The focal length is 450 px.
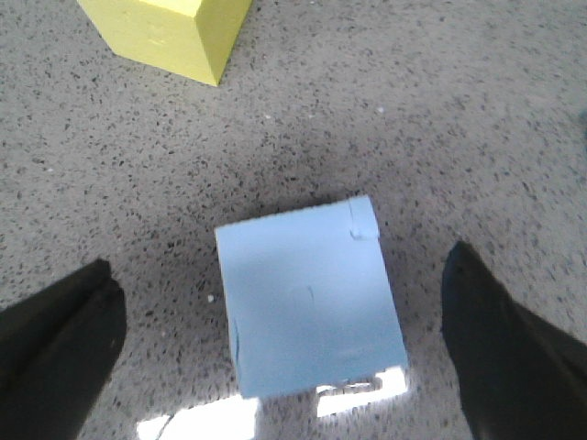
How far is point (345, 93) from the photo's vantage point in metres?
0.244

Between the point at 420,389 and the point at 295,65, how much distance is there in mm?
176

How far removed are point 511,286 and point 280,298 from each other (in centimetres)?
12.7

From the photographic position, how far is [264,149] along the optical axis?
0.237 meters

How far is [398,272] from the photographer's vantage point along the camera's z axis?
223mm

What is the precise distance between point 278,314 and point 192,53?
134 millimetres

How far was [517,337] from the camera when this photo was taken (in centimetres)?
7.8

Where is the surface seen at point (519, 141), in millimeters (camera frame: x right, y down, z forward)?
(118, -31, 238)

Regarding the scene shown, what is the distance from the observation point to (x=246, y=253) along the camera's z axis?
167 mm

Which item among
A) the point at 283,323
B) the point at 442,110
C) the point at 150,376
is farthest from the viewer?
the point at 442,110

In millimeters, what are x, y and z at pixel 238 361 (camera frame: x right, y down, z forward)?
(-19, 57, 159)

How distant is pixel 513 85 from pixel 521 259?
94mm

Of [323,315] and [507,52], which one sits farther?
[507,52]

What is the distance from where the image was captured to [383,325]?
0.529ft

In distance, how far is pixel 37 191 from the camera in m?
0.231

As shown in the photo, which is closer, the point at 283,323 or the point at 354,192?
the point at 283,323

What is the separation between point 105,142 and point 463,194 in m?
0.188

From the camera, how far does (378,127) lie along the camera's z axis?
24.0 cm

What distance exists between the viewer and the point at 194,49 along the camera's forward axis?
21.4cm

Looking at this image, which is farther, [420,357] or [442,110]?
[442,110]

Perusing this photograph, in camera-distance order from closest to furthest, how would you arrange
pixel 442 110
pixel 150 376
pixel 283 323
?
pixel 283 323, pixel 150 376, pixel 442 110

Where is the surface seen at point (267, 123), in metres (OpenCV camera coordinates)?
(-0.014, -0.041, 0.240)

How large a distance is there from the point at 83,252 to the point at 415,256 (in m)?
0.165
